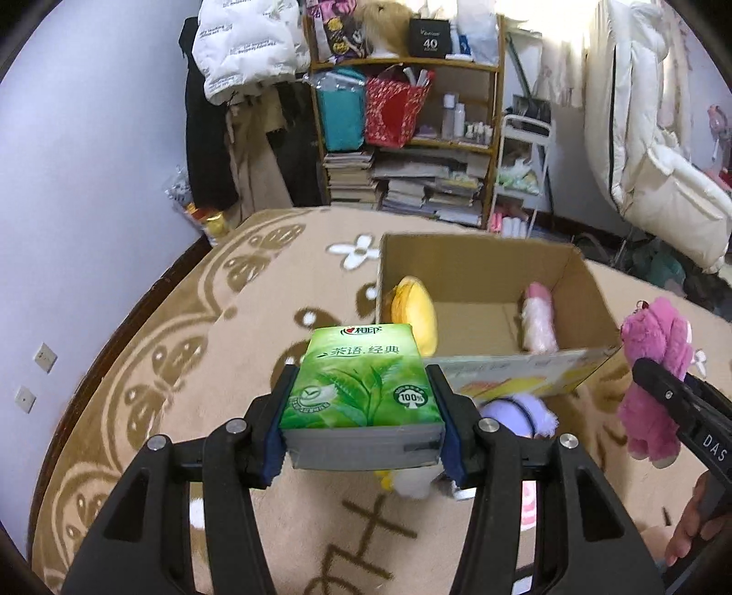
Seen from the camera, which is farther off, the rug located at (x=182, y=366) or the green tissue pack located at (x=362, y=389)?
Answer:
rug
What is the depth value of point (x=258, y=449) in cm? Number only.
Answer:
6.8
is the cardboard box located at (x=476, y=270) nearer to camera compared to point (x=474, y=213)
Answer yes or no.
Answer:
Yes.
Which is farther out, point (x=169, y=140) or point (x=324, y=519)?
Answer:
point (x=169, y=140)
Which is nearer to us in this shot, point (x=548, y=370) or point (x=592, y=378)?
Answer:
point (x=548, y=370)
